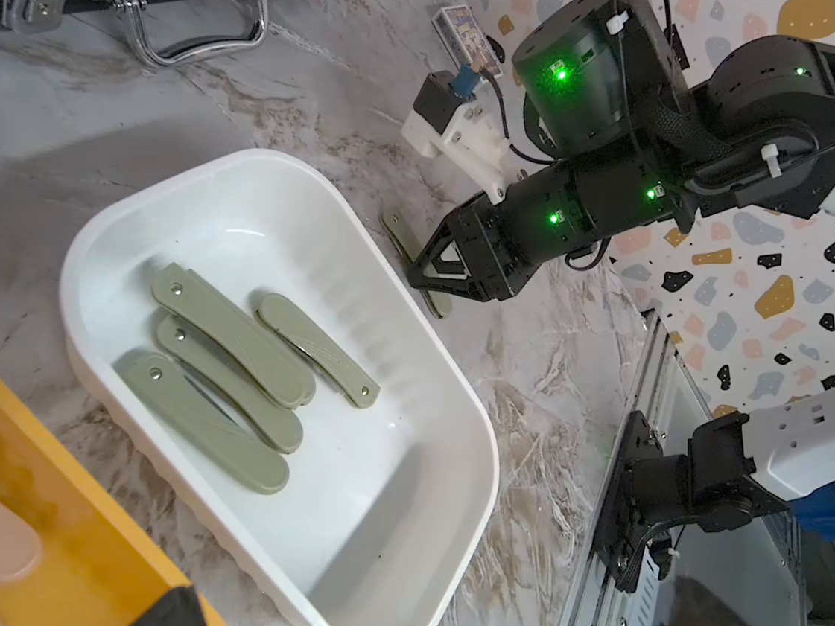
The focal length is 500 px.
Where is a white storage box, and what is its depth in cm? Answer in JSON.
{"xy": [357, 545], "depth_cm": 31.0}
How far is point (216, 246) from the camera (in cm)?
29.8
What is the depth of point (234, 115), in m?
0.341
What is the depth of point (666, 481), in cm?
51.8
